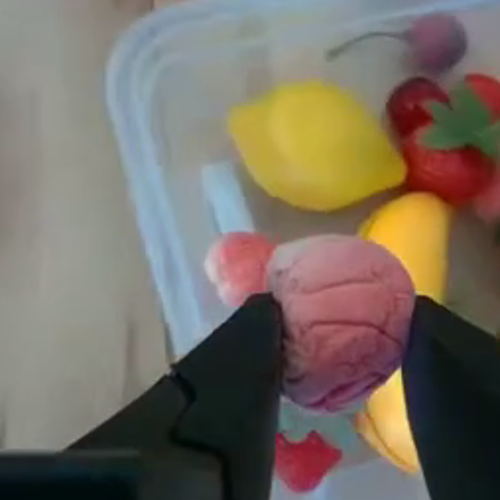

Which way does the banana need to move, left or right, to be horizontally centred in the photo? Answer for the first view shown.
left
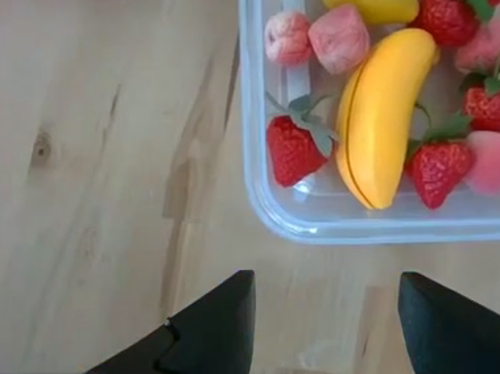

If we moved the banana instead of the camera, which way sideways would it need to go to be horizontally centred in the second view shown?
left
